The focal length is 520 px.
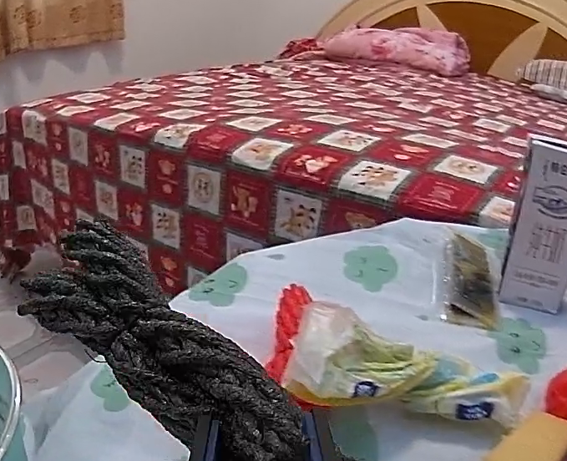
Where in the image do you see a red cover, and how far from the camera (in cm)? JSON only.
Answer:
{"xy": [304, 169], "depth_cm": 72.3}

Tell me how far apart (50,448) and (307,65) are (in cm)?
205.2

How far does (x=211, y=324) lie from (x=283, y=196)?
1.445 ft

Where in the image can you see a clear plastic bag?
(379, 362)

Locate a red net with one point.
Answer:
(287,328)

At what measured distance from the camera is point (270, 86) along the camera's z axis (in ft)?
4.63

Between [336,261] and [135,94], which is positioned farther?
[135,94]

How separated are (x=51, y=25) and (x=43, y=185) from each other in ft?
4.10

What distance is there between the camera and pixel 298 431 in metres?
0.11

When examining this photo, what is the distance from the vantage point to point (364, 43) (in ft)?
7.22

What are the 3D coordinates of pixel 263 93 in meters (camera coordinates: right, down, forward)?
(-0.049, -0.361, 1.319)

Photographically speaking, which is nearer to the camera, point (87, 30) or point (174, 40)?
point (87, 30)

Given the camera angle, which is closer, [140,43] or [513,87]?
[513,87]

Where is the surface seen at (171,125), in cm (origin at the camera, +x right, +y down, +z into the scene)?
(-20.1, -19.5, 91.6)

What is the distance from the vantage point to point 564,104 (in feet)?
5.92

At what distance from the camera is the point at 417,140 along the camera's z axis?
80.6 cm

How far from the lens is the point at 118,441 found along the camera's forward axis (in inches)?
8.90

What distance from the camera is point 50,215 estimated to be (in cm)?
125.4

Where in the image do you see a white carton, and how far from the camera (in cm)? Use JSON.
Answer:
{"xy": [546, 236], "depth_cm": 35.6}

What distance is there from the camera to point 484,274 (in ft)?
1.29

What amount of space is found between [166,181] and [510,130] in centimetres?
76.1
